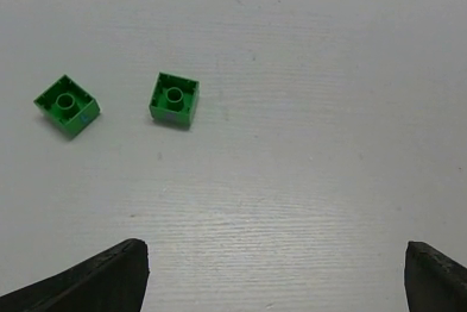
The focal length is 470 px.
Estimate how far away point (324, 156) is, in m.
0.394
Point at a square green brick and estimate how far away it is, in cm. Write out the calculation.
Location: (70, 108)
Edge pixels: (50, 88), (87, 125)
Span in the image = √((87 − 50)² + (125 − 88)²) = 52 px
Actual span ≈ 3.7 cm
Distance from the camera = focal length × actual span / span in the image = 470 × 3.7 / 52 = 33.4 cm
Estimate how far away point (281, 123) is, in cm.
39.6
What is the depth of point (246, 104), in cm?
39.6
